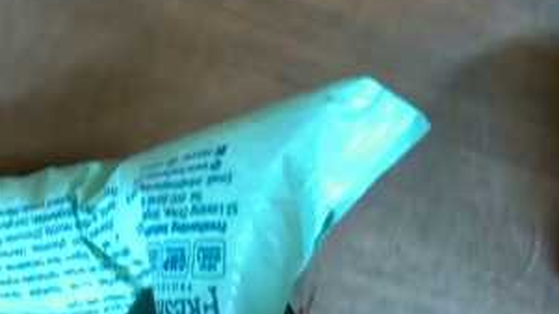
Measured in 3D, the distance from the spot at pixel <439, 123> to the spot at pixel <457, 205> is 2.6 cm.
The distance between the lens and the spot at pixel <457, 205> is 16.5 cm.
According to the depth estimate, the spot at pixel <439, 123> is 15.1 cm from the camera.
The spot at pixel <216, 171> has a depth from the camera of 8.2 cm.
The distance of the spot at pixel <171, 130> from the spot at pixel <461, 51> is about 7.0 cm.
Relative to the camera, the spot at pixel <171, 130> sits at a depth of 14.5 cm.
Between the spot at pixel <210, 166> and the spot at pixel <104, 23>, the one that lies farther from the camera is the spot at pixel <104, 23>.
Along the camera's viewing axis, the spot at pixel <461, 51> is 14.2 cm out.
